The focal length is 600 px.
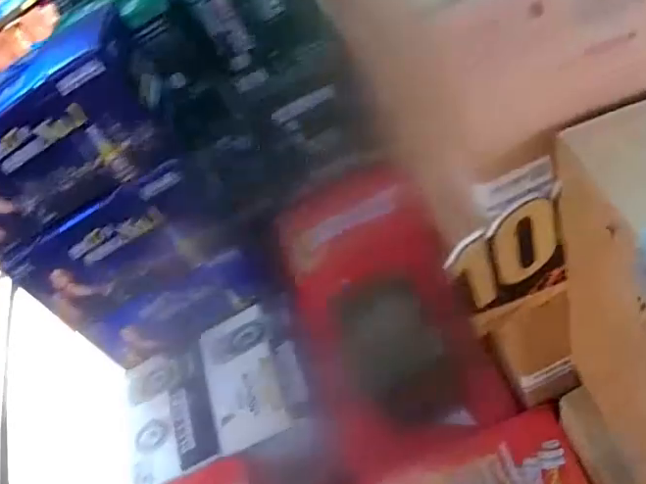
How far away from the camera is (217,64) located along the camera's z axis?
100.9 centimetres

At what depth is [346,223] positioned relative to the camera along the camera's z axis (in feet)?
4.008

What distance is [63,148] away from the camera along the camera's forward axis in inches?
32.25

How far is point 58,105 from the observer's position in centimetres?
75.6

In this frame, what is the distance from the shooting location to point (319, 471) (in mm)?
915

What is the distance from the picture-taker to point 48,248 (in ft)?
3.035

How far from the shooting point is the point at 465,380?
2.859 feet
